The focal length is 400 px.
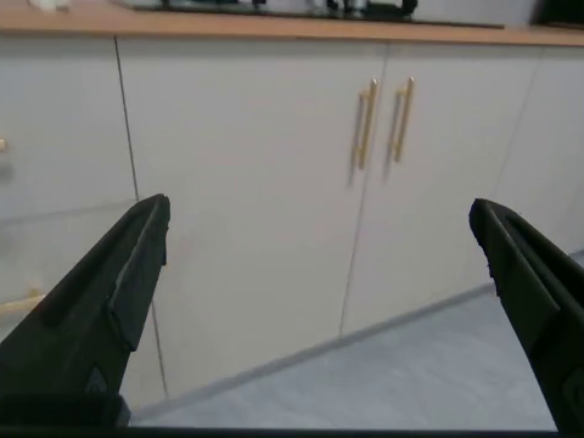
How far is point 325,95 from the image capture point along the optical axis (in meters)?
0.628

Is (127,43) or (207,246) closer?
(127,43)

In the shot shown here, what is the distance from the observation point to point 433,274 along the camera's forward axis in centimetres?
105.3

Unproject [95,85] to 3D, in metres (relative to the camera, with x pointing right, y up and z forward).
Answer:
(-0.234, 0.159, 0.471)

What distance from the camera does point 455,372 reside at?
1.052 meters

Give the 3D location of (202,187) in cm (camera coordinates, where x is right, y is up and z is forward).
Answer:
(-13.5, 4.7, 60.2)

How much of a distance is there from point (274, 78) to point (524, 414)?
1009mm

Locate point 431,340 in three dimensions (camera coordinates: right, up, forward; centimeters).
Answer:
(39.9, -34.6, 113.0)

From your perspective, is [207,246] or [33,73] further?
[207,246]

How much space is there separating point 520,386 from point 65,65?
1222 millimetres

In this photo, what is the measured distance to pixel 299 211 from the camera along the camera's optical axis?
0.716 m

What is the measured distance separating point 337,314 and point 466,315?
1.733 ft

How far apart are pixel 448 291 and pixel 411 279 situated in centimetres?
20.3

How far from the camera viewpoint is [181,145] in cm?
55.7

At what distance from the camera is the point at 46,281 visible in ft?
1.820

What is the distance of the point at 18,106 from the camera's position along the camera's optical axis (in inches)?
17.55

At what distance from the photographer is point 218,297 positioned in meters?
0.719

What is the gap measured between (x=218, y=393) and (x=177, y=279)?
43.6 centimetres

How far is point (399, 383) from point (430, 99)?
0.704 metres

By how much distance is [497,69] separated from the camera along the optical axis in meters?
0.774
